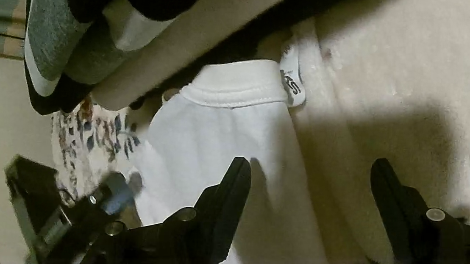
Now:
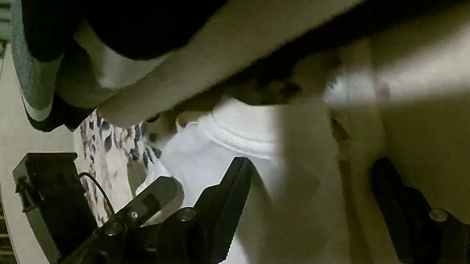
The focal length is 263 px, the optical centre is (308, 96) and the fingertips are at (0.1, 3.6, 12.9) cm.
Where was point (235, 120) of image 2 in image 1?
[210, 79]
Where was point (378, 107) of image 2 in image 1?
[323, 65]
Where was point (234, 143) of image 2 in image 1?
[208, 98]
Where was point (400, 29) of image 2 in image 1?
[334, 8]
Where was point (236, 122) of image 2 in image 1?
[210, 80]
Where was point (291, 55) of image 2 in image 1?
[253, 38]
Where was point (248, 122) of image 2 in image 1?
[220, 77]
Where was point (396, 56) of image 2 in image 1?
[333, 28]
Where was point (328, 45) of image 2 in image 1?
[281, 25]
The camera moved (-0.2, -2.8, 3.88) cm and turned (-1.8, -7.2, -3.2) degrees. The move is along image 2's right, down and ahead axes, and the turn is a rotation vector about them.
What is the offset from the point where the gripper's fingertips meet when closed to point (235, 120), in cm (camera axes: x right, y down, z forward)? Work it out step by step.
Same point in image 1: (210, 79)
Lens distortion: small
Corrected for the turn = (210, 79) rotated by (1.8, 7.2, 3.2) degrees = (247, 67)
Parallax in y = 67 - 120 = -53 px
Pixels from centre = 67 - 96 = -29 px
Depth = (focal length · move down - pixels from centre · move ahead) / parallax = (263 · (-2.8) - (-29) · 3.88) / (-53) = (-736.4 - (-112.52)) / (-53) = -623.88 / (-53) = 11.8 cm
Right of the camera = (x - centre x) · depth / focal length = (235 - 308) · 11.8 / 263 = -3.3 cm
Down from the camera = (y - centre y) · depth / focal length = (120 - 96) · 11.8 / 263 = 1.1 cm
Offset = (right, down, depth) - fingertips = (-3.3, 1.1, 11.8) - (0.1, 3.6, 12.9) = (-3.4, -2.5, -1.1) cm
Between the fingers? no
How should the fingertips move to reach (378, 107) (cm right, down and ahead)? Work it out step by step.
Same point in image 1: (323, 65)
Lens distortion: small
Corrected for the turn = (323, 65) rotated by (1.8, 7.2, 3.2) degrees = (359, 58)
Parallax in y = 58 - 107 = -49 px
Pixels from centre = 58 - 96 = -38 px
Depth = (focal length · move down - pixels from centre · move ahead) / parallax = (263 · (-2.8) - (-38) · 3.88) / (-49) = (-736.4 - (-147.44)) / (-49) = -588.96 / (-49) = 12.0 cm
Right of the camera = (x - centre x) · depth / focal length = (378 - 308) · 12.0 / 263 = 3.2 cm
Down from the camera = (y - centre y) · depth / focal length = (107 - 96) · 12.0 / 263 = 0.5 cm
Offset = (right, down, depth) - fingertips = (3.2, 0.5, 12.0) - (0.1, 3.6, 12.9) = (3.1, -3.1, -0.9) cm
Between the fingers? no
